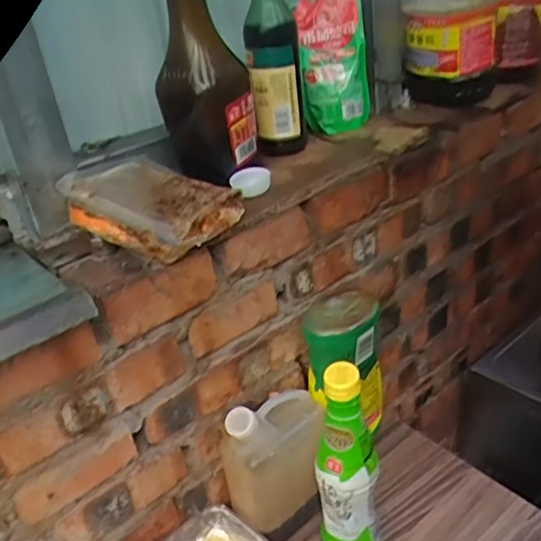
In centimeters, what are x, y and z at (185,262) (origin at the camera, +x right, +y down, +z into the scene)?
(-7.8, -0.7, 55.1)

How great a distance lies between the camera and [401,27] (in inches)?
33.47

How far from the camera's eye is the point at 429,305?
0.842 meters

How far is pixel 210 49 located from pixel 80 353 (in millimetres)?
322

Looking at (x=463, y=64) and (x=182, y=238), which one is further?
(x=463, y=64)

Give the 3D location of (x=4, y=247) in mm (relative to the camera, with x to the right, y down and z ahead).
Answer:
(-266, -23, 606)

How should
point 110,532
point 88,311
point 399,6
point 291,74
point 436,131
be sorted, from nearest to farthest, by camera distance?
point 88,311 → point 110,532 → point 291,74 → point 436,131 → point 399,6

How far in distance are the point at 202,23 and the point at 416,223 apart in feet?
1.186

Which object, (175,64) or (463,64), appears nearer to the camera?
(175,64)

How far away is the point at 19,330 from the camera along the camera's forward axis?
447 mm

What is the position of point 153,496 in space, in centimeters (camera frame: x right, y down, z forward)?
(-12.0, 23.3, 61.4)

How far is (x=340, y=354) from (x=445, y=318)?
32.5cm

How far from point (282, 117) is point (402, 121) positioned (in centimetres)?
22.0

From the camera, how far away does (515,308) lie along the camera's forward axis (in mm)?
1049

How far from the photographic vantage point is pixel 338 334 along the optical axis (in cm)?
62.4

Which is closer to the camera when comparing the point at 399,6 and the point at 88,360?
the point at 88,360

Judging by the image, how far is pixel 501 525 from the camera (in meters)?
0.655

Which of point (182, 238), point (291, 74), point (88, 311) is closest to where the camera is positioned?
point (88, 311)

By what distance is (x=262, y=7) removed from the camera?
662 mm

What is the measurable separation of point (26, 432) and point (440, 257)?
0.591 meters

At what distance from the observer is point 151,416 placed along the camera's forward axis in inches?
22.75

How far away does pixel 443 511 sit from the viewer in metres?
0.681

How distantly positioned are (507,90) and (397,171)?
0.291m
